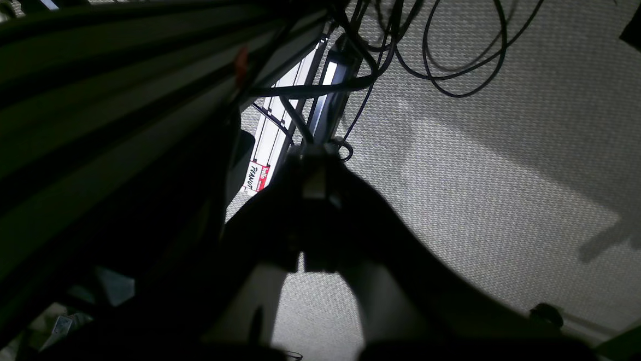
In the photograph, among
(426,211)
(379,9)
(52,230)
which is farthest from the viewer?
(426,211)

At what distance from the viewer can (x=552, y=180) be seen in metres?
0.613

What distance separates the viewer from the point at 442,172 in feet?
2.119

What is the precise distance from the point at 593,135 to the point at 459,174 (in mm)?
238

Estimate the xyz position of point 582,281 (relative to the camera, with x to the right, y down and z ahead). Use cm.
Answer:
(64.6, 25.0, 74.2)

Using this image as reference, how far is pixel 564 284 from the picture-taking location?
2.483ft

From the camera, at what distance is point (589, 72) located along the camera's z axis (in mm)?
500

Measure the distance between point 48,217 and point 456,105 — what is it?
0.602 metres

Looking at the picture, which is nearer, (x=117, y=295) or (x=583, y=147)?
(x=117, y=295)

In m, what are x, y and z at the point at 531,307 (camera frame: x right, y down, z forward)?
(0.571, 0.342, 0.818)

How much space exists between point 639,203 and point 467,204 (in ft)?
1.070

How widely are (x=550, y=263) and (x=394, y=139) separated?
0.502 metres

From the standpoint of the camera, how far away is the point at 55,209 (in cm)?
10.4

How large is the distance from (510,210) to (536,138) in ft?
0.569

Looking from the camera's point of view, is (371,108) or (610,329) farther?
(610,329)

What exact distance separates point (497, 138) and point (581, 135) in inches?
5.67

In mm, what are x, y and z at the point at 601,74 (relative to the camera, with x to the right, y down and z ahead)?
(471, -178, 498)

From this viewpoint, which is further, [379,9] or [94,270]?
[379,9]

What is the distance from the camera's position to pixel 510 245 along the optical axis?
2.362 feet

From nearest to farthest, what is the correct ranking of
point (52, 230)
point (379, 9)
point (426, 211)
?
point (52, 230) → point (379, 9) → point (426, 211)

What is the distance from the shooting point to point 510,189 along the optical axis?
0.640m

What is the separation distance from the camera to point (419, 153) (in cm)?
63.1

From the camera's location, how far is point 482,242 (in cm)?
73.0
